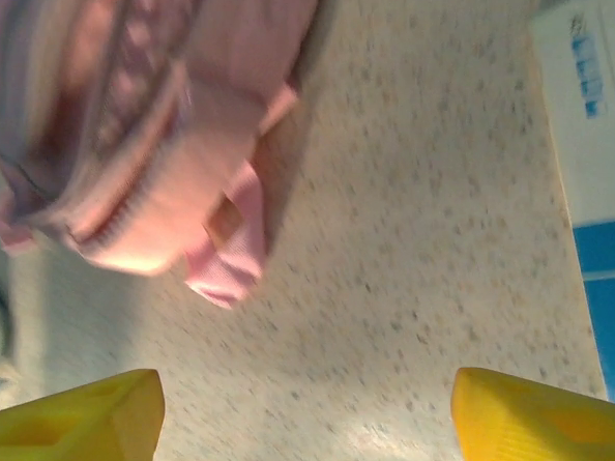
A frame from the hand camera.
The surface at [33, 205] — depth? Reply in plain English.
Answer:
The distance between the lens and the surface at [33, 205] is 22.8cm.
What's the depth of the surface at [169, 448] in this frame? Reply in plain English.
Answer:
The surface at [169, 448] lies at roughly 27.0cm from the camera.
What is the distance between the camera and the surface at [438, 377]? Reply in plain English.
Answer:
The surface at [438, 377] lies at roughly 16.7cm from the camera.
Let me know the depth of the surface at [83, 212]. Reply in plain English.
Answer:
Relative to the camera, the surface at [83, 212] sits at a depth of 19.9cm.
